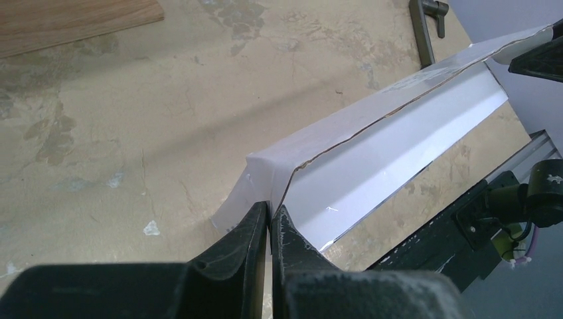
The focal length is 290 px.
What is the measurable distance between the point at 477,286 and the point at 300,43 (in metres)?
0.489

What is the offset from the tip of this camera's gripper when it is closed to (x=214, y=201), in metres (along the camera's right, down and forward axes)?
(-0.080, 0.025, 0.205)

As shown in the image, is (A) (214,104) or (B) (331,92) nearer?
(A) (214,104)

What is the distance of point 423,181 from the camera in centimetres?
48.7

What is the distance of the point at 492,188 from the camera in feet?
1.743

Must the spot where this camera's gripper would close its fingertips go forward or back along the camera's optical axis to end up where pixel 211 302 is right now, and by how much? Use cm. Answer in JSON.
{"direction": "back", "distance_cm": 10.4}

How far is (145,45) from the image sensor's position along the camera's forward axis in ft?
1.237

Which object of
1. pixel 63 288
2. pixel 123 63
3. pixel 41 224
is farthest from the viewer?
pixel 123 63

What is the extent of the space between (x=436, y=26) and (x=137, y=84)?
2.034ft

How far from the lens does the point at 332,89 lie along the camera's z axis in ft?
1.544

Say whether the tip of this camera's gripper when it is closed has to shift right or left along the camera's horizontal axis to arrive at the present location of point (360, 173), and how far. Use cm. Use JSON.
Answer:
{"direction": "right", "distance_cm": 5.7}

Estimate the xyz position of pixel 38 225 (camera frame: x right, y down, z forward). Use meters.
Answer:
(-0.249, 0.064, 0.285)

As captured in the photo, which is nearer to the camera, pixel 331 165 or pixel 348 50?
pixel 331 165

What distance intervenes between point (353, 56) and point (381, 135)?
1.176 feet

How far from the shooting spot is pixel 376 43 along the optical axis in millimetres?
542

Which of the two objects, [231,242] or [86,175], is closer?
[231,242]

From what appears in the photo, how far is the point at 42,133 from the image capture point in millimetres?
308

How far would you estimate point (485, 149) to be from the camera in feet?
1.875

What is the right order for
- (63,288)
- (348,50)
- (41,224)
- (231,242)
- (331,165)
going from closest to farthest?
(63,288) → (231,242) → (331,165) → (41,224) → (348,50)

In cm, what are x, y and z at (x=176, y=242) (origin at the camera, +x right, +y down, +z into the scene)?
(-12.5, 9.2, 32.5)

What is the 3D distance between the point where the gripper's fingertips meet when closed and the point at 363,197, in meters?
0.068

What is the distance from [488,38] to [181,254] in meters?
0.788

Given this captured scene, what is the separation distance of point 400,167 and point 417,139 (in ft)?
0.097

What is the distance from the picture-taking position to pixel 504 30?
63.1 centimetres

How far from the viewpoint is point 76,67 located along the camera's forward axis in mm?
339

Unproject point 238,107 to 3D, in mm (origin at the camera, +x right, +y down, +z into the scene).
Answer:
(-67, -77, 400)

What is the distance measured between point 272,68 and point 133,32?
19.6cm
